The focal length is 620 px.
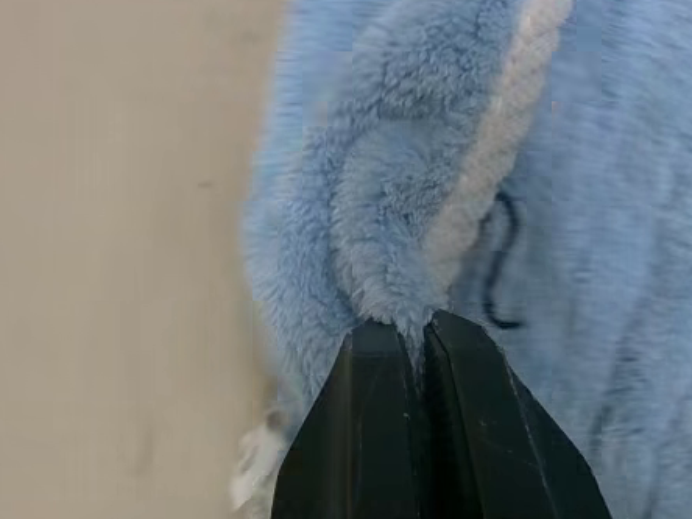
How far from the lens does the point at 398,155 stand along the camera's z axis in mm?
105

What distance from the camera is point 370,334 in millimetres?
87

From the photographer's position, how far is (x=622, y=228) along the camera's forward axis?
4.16 inches

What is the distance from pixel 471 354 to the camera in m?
0.079

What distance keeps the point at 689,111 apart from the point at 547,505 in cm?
7.8

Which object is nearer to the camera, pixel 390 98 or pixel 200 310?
pixel 390 98

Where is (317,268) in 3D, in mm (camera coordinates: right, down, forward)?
(-5, 2, 105)

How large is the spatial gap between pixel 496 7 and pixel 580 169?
31mm

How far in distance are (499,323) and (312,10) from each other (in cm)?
7.0

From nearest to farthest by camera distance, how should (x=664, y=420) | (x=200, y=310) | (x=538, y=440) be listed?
1. (x=538, y=440)
2. (x=664, y=420)
3. (x=200, y=310)

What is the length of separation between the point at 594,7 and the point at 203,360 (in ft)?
0.383

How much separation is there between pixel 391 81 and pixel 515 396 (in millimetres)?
58

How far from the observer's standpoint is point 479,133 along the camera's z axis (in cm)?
10.7

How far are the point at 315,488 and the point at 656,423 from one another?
6.7 centimetres

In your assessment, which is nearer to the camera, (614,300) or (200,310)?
(614,300)

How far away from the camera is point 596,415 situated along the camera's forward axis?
4.05 inches

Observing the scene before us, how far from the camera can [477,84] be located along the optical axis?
0.346 ft

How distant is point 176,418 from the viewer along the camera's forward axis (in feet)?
0.530

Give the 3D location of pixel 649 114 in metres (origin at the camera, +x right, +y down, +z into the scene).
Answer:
(0.052, -0.025, 0.106)

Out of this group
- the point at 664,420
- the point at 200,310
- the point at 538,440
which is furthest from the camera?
the point at 200,310

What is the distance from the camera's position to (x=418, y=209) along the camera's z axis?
10.6 centimetres

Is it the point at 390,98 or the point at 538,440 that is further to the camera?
the point at 390,98

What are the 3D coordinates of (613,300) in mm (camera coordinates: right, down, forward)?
(46, 7, 104)
